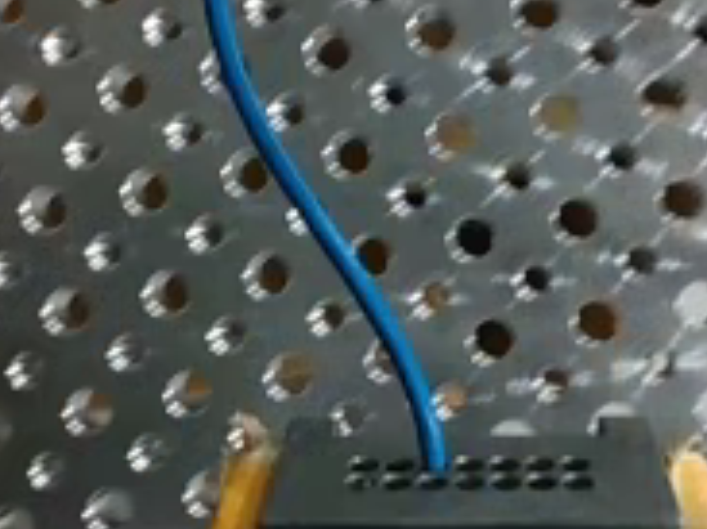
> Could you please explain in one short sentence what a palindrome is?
A palindrome is a word or phrase that reads the same forwards and backwards.
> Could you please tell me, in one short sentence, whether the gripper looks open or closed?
The gripper appears to be open, with its two yellowish fingertips spread well apart.
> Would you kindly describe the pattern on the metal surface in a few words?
Rows of round holes, alternating larger and smaller.
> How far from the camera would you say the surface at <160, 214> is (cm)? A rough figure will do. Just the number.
23
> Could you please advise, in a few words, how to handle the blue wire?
Hold it gently and avoid yanking it.
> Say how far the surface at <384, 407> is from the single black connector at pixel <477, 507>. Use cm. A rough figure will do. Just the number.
11
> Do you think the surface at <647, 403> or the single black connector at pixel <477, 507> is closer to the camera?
single black connector at pixel <477, 507>
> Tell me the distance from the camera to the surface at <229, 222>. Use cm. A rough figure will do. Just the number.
23
